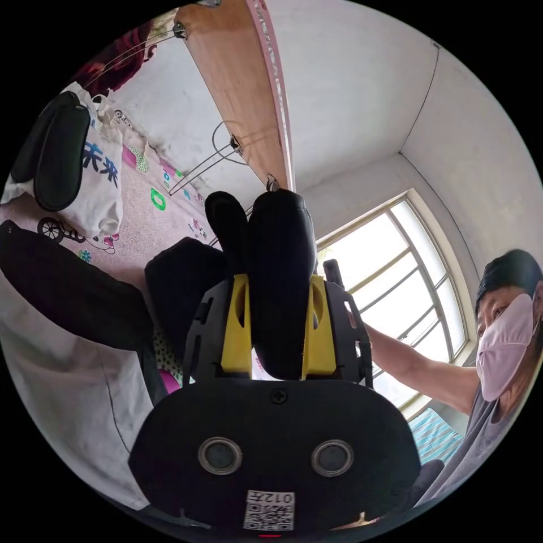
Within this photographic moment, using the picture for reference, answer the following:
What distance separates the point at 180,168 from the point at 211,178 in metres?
0.254

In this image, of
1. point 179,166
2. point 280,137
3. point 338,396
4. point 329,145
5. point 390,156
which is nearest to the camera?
point 338,396

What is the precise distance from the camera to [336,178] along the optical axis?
1.852 m

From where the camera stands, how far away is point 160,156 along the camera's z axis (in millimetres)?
583

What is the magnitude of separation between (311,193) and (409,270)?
172.8cm

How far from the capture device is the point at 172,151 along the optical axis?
61.8 cm

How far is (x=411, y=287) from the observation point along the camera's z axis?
5.555ft

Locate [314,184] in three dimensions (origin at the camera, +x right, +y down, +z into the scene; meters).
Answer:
(0.551, -1.212, 1.868)

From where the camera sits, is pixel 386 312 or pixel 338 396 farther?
pixel 386 312

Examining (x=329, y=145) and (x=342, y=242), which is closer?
(x=329, y=145)

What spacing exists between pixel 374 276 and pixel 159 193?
7.399 ft

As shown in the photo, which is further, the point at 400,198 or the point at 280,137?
the point at 400,198

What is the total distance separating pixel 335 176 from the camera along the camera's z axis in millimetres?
1851

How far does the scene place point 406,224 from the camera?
178.0cm

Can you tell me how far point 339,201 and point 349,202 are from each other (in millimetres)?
141

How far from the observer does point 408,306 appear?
65.97 inches

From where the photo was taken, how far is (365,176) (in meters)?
1.787

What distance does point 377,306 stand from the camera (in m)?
1.837

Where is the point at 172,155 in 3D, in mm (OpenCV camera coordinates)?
(-569, -684, 640)

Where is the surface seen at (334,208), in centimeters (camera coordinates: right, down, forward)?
(79.1, -85.6, 183.8)

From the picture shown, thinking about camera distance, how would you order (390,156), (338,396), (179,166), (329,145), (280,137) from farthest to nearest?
(390,156), (329,145), (179,166), (280,137), (338,396)

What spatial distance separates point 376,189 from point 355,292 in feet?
4.841

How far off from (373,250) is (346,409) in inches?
90.59
